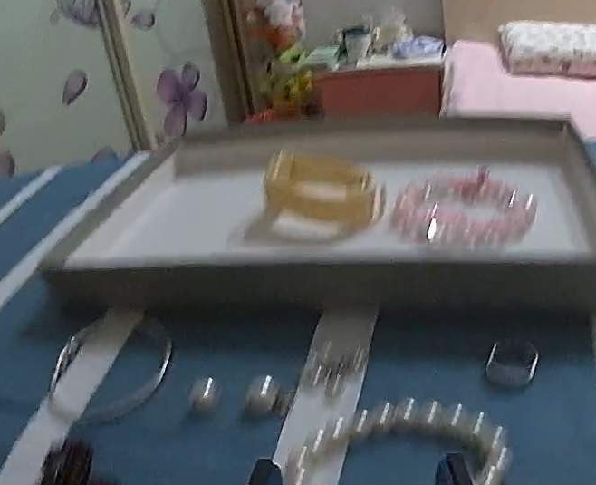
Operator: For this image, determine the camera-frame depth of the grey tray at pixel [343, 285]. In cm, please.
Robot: It's about 26.1 centimetres away.
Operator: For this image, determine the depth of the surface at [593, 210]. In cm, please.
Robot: It's about 30.3 centimetres away.
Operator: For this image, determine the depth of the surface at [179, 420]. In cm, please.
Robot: It's about 23.1 centimetres away.
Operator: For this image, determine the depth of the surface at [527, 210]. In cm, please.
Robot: It's about 31.1 centimetres away.
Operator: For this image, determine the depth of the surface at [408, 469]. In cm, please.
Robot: It's about 18.8 centimetres away.
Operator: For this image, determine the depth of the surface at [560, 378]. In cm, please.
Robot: It's about 21.1 centimetres away.
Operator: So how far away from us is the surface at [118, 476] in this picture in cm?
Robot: It's 20.9 centimetres away.
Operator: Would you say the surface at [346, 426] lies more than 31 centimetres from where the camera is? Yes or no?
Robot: No
